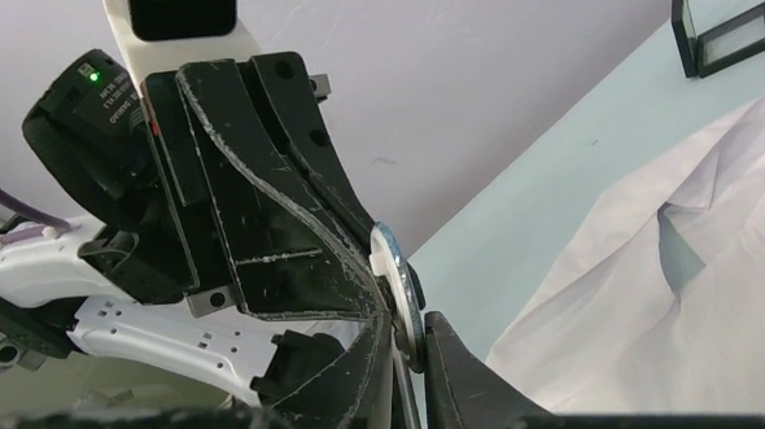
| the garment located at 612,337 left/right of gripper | right |
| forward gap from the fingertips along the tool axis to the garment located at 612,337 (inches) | 5 |
